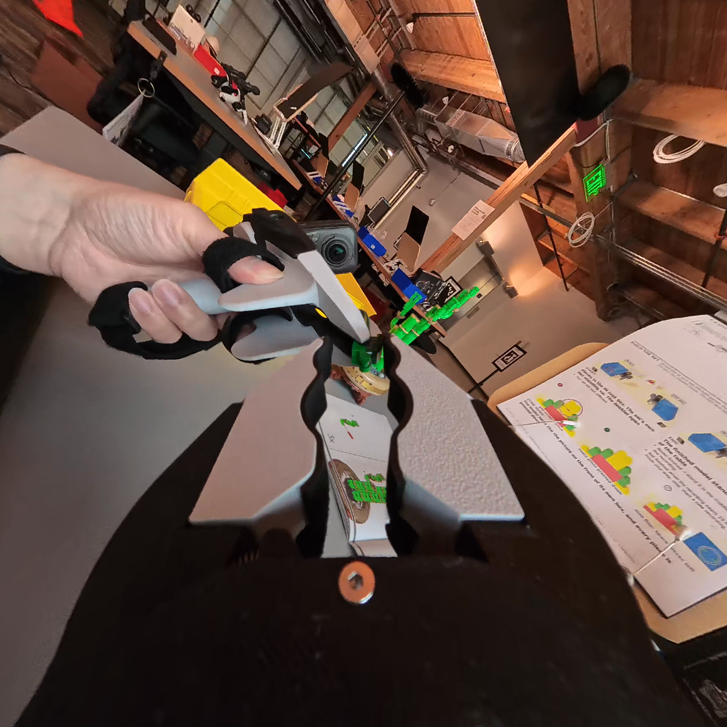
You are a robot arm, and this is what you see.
Input: How far from the camera would you say point column 334, row 499 is? Answer in meters. Just the number.
Output: 0.30
Input: From the camera's point of view, is point column 641, row 59 more than 6.3 m away? (Y/N)
Output: N.
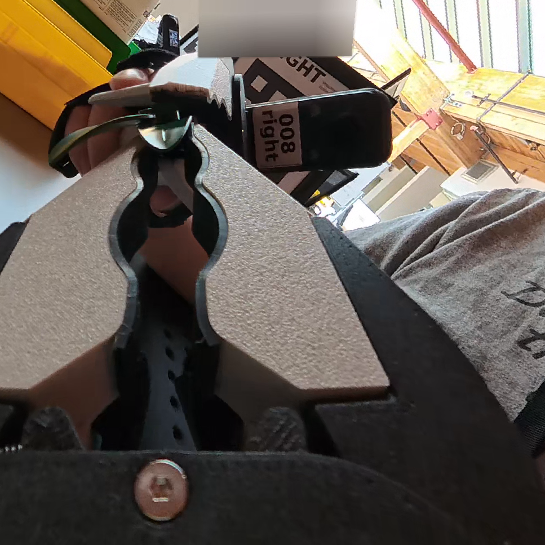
Input: How far from the camera would you say point column 162, row 414 is? Answer in meters. Just the number.
Output: 0.28
Input: From the camera's point of view, is point column 203, row 113 more than 0.3 m away? (Y/N)
Output: N.
